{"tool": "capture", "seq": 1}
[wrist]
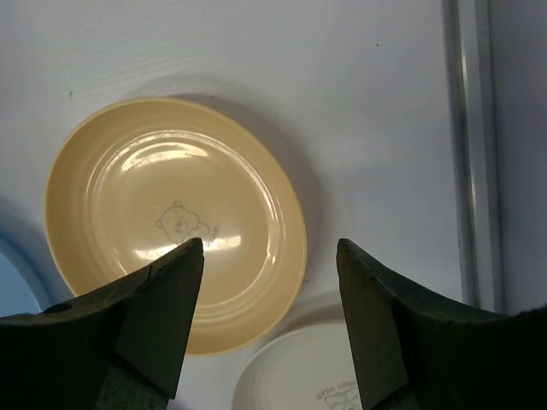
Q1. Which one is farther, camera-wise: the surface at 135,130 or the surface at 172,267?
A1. The surface at 135,130

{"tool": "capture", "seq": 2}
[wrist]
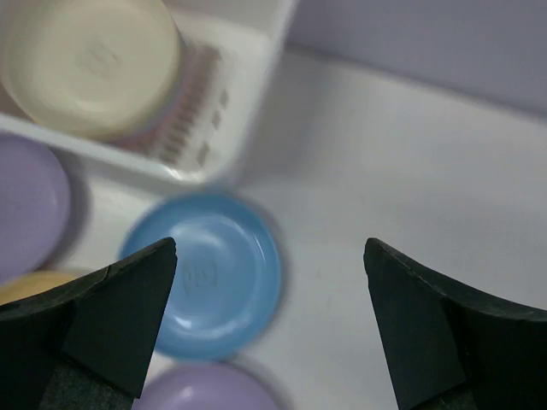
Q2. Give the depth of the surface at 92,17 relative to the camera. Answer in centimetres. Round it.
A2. 39cm

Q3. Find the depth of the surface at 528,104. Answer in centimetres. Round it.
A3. 45cm

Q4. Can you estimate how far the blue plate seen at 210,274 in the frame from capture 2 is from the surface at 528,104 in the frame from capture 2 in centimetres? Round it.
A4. 48cm

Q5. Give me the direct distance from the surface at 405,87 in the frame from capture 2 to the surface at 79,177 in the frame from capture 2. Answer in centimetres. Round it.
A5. 47cm

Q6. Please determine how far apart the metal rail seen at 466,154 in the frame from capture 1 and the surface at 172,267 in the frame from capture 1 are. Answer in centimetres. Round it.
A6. 21cm

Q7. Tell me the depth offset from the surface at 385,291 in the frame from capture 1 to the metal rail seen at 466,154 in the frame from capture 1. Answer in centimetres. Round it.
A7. 15cm

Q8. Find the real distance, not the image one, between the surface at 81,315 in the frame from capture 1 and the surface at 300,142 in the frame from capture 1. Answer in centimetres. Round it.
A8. 19cm

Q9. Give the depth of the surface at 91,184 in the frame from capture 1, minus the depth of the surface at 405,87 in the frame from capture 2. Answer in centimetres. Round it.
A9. -23cm

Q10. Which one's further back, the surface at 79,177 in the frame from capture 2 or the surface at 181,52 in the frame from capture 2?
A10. The surface at 79,177 in the frame from capture 2

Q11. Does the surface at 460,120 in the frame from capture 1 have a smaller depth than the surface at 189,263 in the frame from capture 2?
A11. Yep

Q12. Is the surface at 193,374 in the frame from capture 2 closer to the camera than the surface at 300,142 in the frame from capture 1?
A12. Nope

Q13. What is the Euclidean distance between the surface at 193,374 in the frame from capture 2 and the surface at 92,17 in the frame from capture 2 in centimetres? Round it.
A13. 44cm

